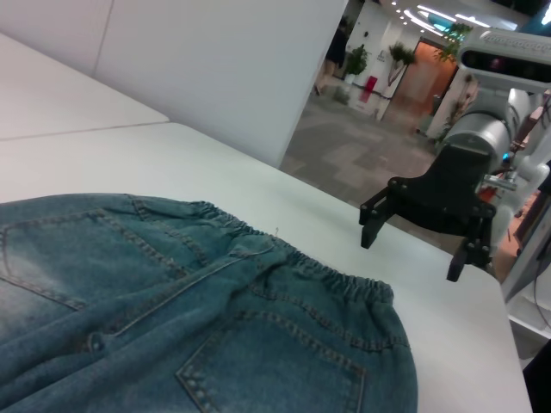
[request] What depth would a depth sensor at the camera report for the point at 58,120? I need it in cm. No need to be exact.
[reply] 68cm
[request] What depth would a depth sensor at the camera report for the point at 372,156? I need it in cm. No need to be exact.
[reply] 445cm
[request] What depth would a depth sensor at the camera report for the point at 381,268? I need it in cm. No need to be exact.
[reply] 63cm
[request] What depth would a depth sensor at the camera report for the point at 389,114? I need it in cm. No need to be exact.
[reply] 554cm
[request] What depth would a depth sensor at the camera report for the point at 454,312? I need it in cm. No need to be exact.
[reply] 59cm
